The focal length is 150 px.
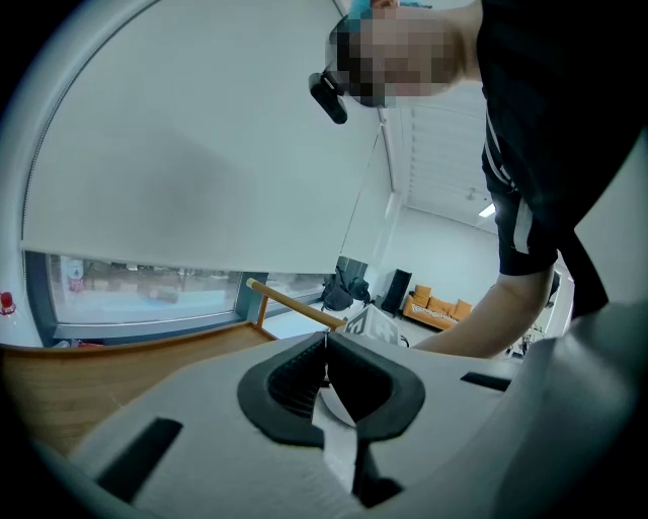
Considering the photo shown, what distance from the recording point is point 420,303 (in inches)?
116.26

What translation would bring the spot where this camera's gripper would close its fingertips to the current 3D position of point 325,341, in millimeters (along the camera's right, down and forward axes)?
(-7, 3, -11)

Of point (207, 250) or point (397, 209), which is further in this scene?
point (397, 209)

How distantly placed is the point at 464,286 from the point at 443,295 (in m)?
0.557

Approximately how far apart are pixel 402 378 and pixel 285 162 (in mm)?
766

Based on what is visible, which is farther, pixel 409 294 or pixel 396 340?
pixel 409 294

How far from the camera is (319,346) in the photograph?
0.094 meters

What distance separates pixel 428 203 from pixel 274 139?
4.056 m

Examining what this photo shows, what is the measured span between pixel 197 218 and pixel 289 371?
0.523 m

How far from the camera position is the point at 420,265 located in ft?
10.566

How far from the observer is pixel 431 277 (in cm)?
308.7

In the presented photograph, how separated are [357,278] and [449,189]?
9.004ft

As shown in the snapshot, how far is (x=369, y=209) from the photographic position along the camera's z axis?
73.94 inches

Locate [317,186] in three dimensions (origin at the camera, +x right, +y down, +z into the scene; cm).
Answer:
(-4.3, -44.0, 86.1)

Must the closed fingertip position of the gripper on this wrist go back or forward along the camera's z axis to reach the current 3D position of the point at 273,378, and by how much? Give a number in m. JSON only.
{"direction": "back", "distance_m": 0.052}

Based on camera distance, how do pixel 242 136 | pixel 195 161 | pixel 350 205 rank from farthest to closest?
pixel 350 205 > pixel 242 136 > pixel 195 161

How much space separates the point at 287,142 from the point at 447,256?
3.923m

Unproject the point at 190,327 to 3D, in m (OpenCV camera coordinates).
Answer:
(-0.582, 0.296, 0.510)

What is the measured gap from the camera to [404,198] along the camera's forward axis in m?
3.477

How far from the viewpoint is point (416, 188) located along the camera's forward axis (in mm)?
3044

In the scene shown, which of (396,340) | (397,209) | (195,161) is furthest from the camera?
(397,209)

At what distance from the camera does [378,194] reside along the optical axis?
2.099 m

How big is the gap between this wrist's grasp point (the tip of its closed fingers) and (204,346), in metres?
0.362

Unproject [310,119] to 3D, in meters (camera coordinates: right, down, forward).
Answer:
(-0.074, -0.727, 0.627)

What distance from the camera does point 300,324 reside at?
1.073 meters

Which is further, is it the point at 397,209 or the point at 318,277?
the point at 397,209

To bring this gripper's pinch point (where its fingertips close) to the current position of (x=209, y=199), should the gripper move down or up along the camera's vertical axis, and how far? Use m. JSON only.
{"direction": "up", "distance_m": 0.245}
